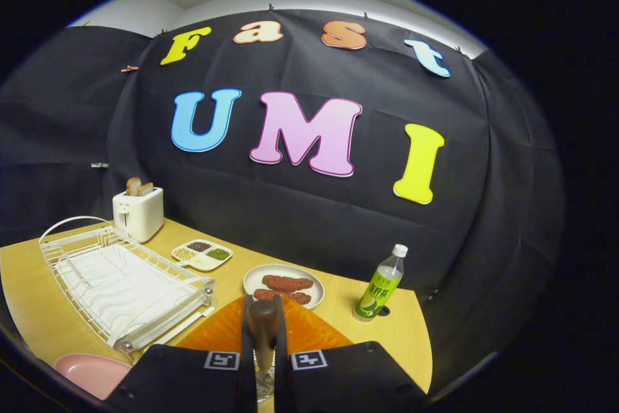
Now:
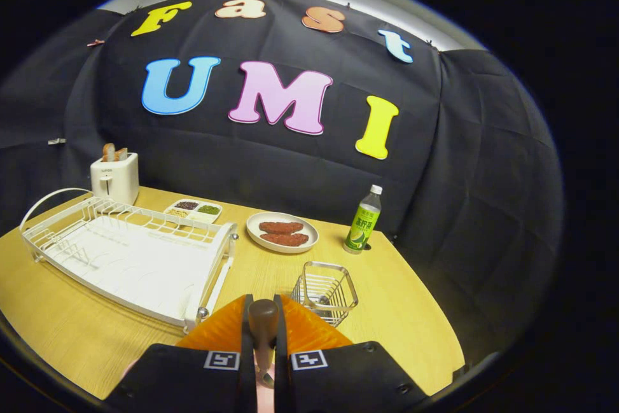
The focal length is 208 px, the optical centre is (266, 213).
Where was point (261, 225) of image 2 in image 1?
[265, 278]
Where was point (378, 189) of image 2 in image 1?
[403, 250]
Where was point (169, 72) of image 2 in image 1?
[194, 106]
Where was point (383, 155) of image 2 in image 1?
[428, 199]
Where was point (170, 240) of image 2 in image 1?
[161, 277]
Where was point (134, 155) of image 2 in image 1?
[159, 190]
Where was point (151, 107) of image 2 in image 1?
[179, 143]
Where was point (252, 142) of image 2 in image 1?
[274, 185]
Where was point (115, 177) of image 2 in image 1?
[132, 212]
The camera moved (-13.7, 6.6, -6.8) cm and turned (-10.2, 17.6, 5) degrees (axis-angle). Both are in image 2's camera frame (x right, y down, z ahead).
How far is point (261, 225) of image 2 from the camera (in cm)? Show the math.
Same point in image 1: (265, 278)
Lens distortion: too large to triangulate
Depth by eye ~ 56.7 cm
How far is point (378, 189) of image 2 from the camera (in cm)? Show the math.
Same point in image 1: (403, 250)
Lens distortion: too large to triangulate
Depth by eye ~ 46.5 cm
